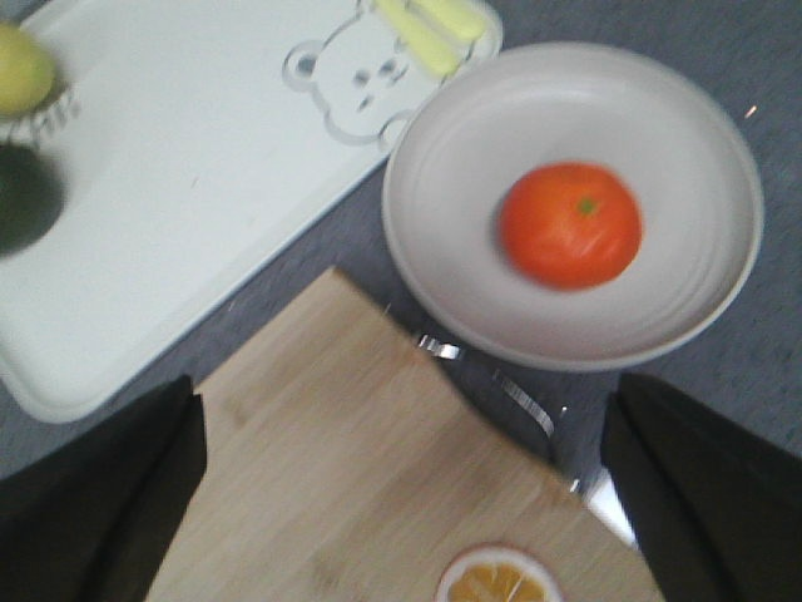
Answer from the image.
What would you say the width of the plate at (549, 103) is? roughly 191mm
